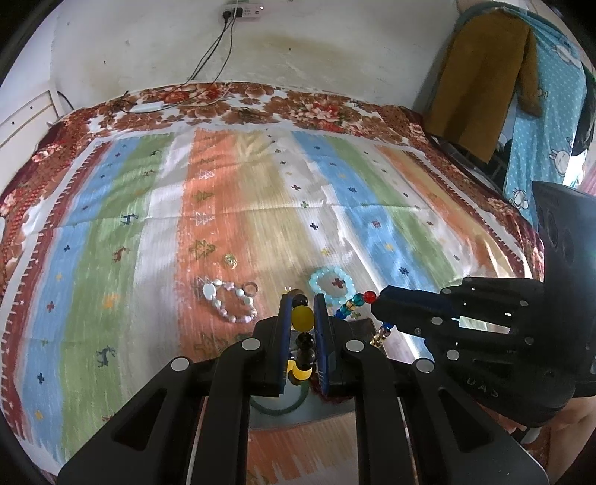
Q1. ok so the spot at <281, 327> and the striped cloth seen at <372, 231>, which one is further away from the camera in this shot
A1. the striped cloth seen at <372, 231>

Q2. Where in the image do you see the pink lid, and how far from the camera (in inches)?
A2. no pink lid visible

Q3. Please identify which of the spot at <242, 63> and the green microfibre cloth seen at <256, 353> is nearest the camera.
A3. green microfibre cloth not visible

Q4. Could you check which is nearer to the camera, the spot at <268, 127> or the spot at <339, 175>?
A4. the spot at <339, 175>

